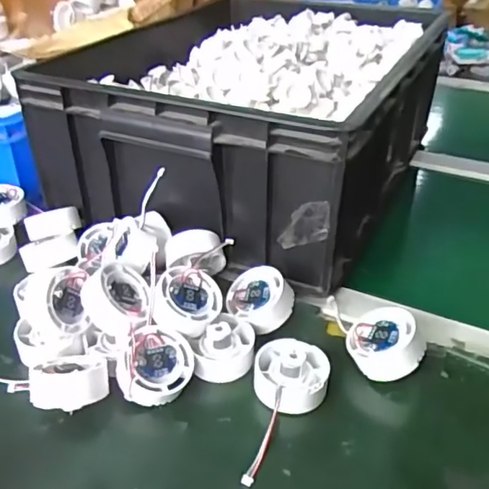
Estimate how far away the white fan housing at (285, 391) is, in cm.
39.5
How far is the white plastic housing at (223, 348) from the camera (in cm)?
43.9
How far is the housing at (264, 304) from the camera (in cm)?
48.0
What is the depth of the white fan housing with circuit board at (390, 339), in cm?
42.9
